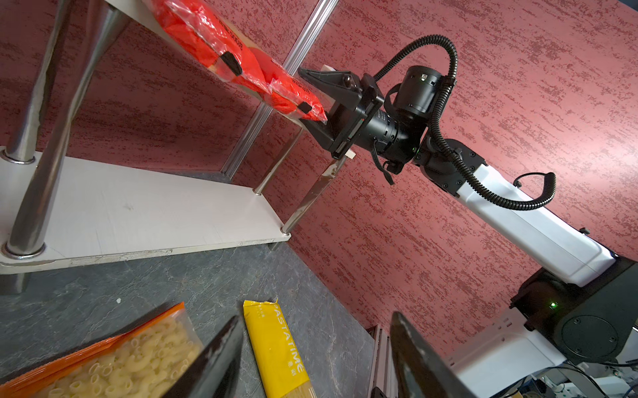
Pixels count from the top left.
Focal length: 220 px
Of the two objects the yellow PASTATIME bag near (282, 370) and the orange bag near (67, 366), which is at the greater distance from the gripper's fingertips? The yellow PASTATIME bag.
Would moving the gripper left take it away from the red curly-pasta bag near (291, 98)? Nope.
Which way does the orange bag near (67, 366) have to go in the picture to reach the red curly-pasta bag near (291, 98)? Up or down? Up.
For the red curly-pasta bag near (291, 98) to reach the yellow PASTATIME bag near (282, 370), which depth direction relative to the camera is needed: farther or closer? Farther.
